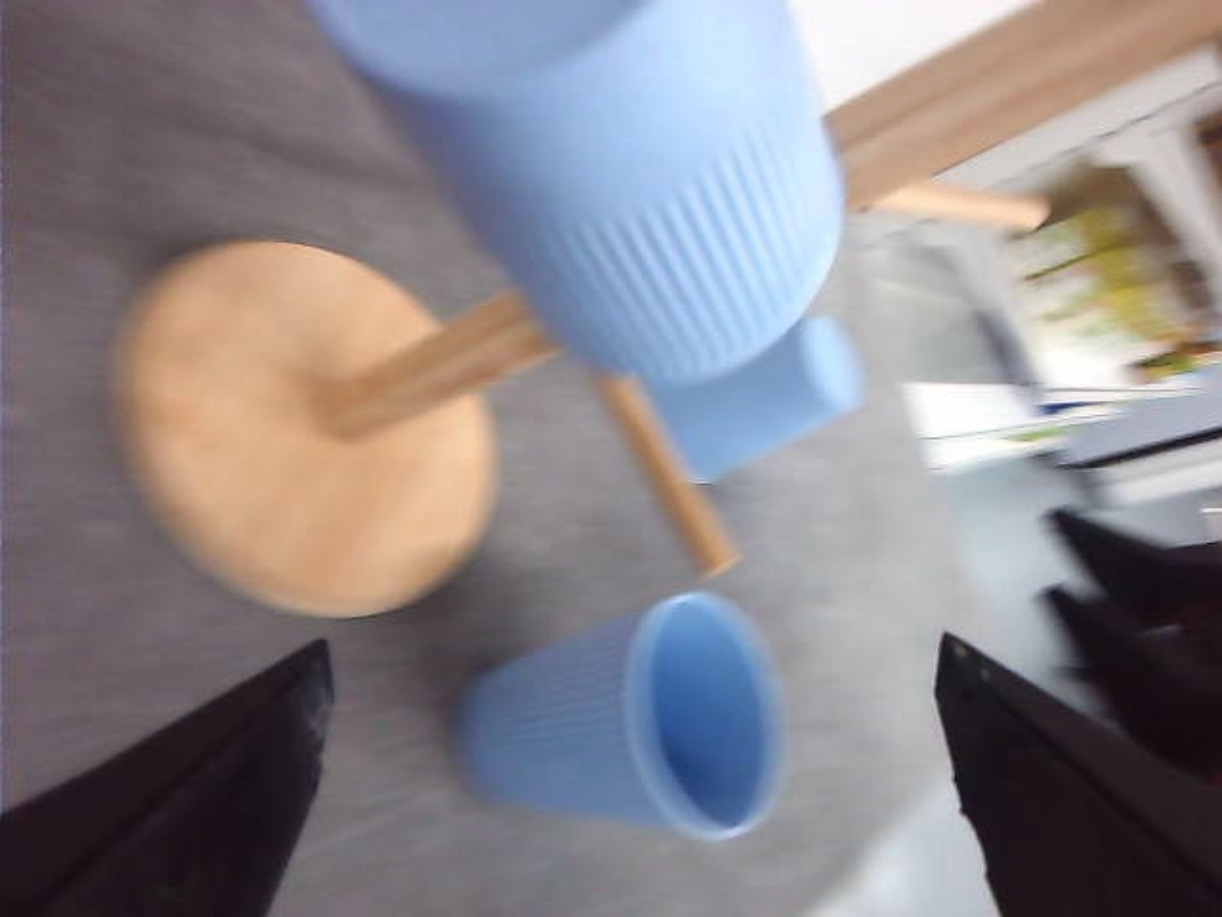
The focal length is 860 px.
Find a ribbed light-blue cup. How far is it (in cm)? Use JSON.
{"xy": [634, 759], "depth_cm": 26.7}
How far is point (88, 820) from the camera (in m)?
0.079
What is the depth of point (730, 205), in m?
0.147
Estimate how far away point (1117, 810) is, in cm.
8.3
